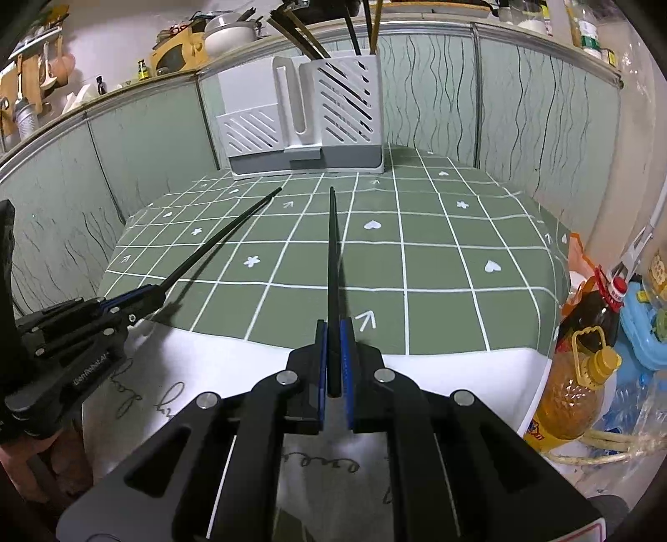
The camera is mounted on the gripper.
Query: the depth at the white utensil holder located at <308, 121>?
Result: 30.3 centimeters
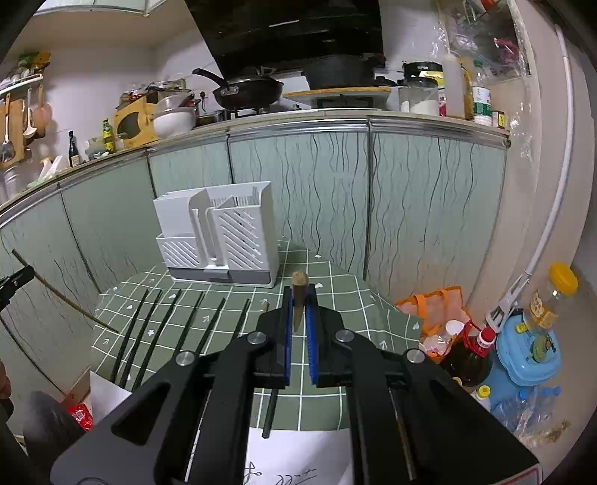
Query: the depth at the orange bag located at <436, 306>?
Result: 58.6 centimeters
